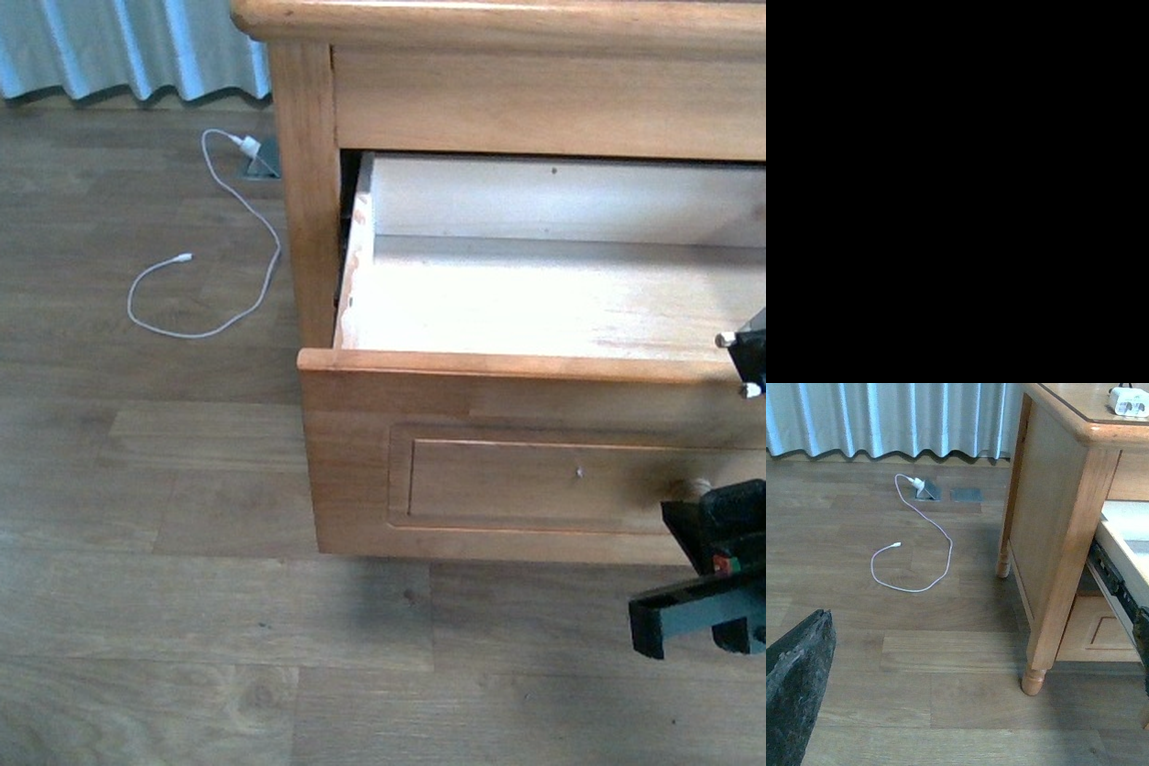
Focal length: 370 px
> How do I reposition the tool tip sideways and up or down so it's aimed at the charger at column 1131, row 401 (inches)? A rough figure will do.
Right by 8 in; up by 1 in
> In this picture, how far from the camera is the charger at column 1131, row 401 (inches)? A rough figure will do.
16 in
